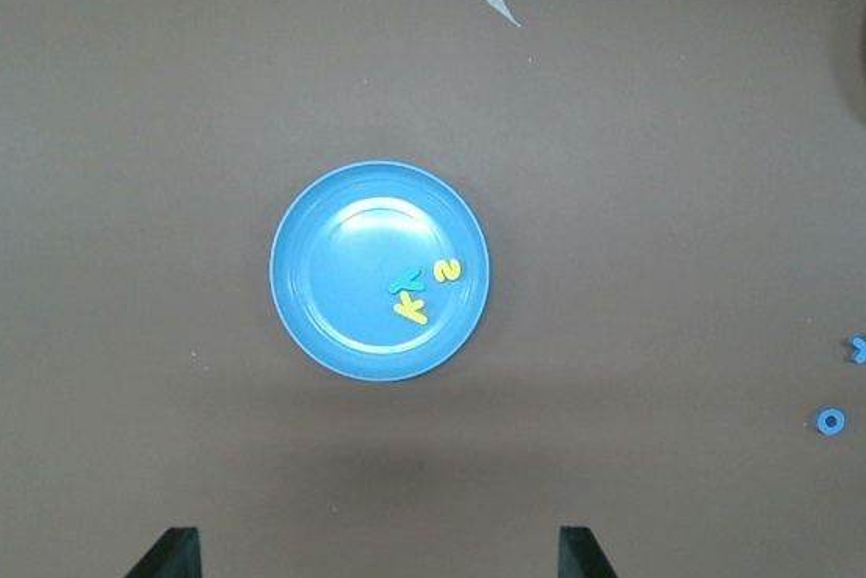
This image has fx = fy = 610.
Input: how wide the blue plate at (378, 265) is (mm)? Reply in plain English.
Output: The true width of the blue plate at (378, 265) is 196 millimeters.
